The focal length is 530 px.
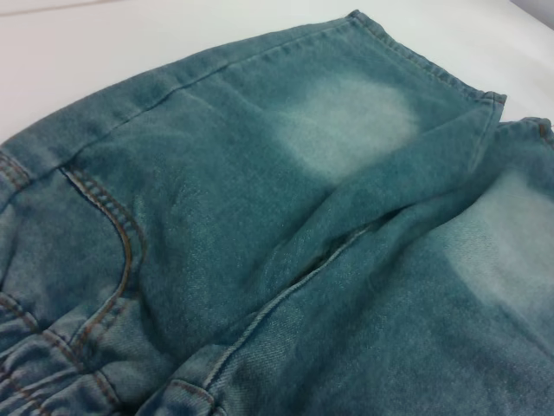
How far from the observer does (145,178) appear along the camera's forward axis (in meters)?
0.29

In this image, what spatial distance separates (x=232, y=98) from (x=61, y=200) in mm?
150

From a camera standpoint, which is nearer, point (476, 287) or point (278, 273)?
point (278, 273)

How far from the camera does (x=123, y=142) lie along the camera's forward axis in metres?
0.30

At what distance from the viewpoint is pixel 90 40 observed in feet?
1.22

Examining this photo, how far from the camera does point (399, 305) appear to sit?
0.29m

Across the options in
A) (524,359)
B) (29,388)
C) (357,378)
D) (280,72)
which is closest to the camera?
(29,388)

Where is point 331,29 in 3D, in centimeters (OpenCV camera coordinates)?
(5.7, -17.0, 50.0)

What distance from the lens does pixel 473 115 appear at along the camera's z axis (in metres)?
0.45

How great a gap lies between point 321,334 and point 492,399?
0.321ft

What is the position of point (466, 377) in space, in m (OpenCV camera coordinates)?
(0.101, 0.086, 0.275)

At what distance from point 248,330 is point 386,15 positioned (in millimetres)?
455

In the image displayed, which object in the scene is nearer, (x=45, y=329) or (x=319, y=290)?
(x=45, y=329)

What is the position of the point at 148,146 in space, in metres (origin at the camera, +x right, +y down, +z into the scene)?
(-0.071, -0.037, 0.306)

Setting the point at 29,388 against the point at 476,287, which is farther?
the point at 476,287

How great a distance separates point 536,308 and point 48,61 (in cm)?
34.5

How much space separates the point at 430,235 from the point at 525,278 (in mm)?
74

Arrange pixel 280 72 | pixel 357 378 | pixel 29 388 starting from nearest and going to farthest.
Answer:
pixel 29 388, pixel 357 378, pixel 280 72

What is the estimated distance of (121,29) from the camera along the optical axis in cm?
39.3

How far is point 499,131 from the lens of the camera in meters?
0.47

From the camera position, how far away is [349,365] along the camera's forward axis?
9.97 inches

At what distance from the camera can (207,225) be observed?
0.922 feet

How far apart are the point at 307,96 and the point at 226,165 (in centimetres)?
12.1
